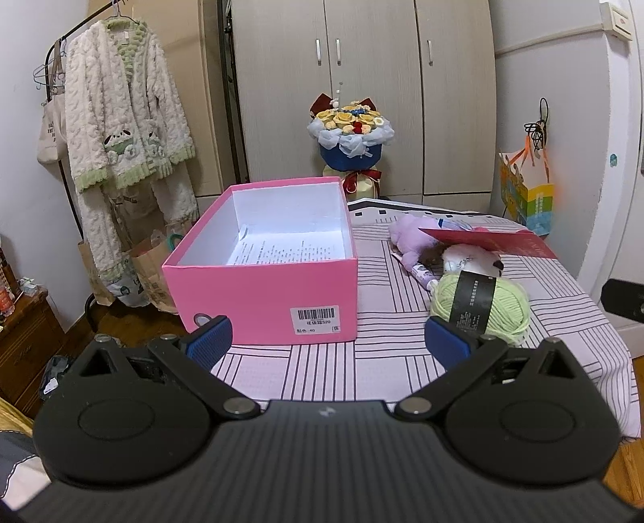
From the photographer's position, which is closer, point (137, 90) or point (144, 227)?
point (137, 90)

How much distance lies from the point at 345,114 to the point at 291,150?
33.2 cm

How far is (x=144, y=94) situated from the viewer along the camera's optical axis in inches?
34.52

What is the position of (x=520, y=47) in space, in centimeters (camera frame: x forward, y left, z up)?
(76.3, -74.0, 76.2)

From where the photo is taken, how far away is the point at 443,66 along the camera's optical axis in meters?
0.96

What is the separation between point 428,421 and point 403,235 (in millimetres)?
427

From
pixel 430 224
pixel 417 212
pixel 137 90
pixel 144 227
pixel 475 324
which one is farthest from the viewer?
pixel 144 227

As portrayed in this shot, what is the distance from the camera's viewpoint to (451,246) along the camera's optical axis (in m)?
0.39

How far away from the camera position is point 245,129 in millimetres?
1076

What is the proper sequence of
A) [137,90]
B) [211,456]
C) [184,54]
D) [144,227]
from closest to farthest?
[211,456] < [137,90] < [184,54] < [144,227]

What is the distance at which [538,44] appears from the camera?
64.0cm

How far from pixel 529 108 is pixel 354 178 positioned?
2.373ft

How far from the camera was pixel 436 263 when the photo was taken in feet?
1.48

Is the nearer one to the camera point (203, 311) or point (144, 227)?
point (203, 311)

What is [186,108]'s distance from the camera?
111.3 centimetres

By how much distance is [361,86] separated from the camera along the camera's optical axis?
1008mm

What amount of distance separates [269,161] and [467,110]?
83.3 cm

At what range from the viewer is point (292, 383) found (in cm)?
28.2

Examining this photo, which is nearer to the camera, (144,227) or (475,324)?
(475,324)

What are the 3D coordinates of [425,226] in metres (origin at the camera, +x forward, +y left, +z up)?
(0.449, -0.156, 0.034)

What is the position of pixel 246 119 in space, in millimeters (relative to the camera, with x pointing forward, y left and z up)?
(1058, 304, 497)

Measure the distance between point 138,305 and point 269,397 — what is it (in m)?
1.25

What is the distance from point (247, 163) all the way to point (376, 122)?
0.55 metres
